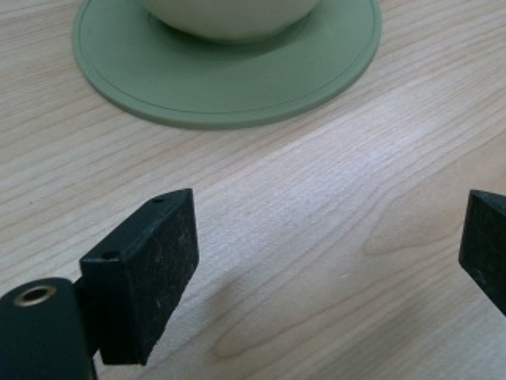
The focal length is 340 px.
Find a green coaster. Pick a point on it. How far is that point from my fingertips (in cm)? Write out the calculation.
Where the fingertips would meet: pixel (323, 213), depth ~ 11.4 cm
Green coaster: pixel (190, 83), depth ~ 15.3 cm
Ahead = object depth - fingertip depth = 15.3 - 11.4 = 3.9 cm
Right of the fingertips ~ -5.6 cm
Down from the fingertips ~ -5.5 cm
Distance = sqrt(ahead**2 + right**2 + down**2) = sqrt(3.9**2 + (-5.6)**2 + (-5.5)**2) = 8.8 cm
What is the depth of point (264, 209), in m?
0.127
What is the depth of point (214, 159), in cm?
13.8
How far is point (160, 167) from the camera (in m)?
0.136
